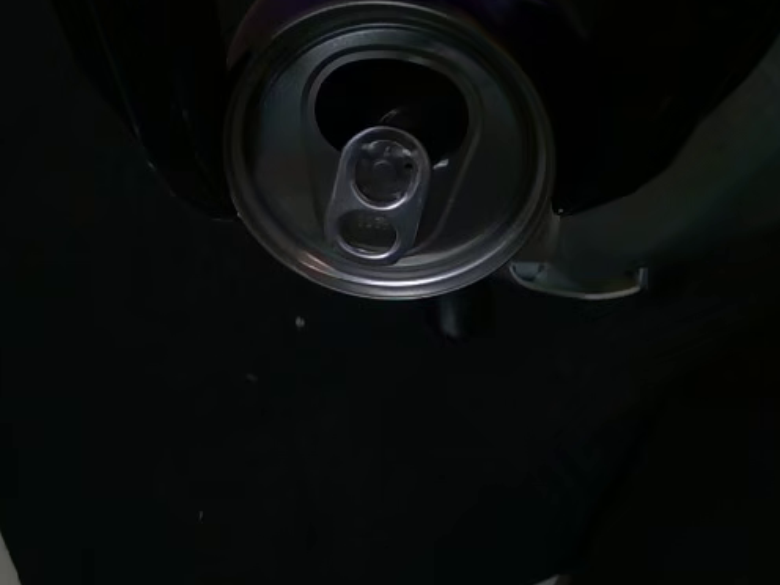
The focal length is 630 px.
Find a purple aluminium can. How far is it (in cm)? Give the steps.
Pixel: (406, 63)
Edges: (231, 96), (577, 96)
Apparent size = 577 - 231 = 346 px
Physical size ≈ 4.6 cm
Distance = focal length · physical size / apparent size = 630 · 4.6 / 346 = 8.4 cm
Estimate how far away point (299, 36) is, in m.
0.08
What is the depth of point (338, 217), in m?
0.09
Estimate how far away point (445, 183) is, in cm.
8.9
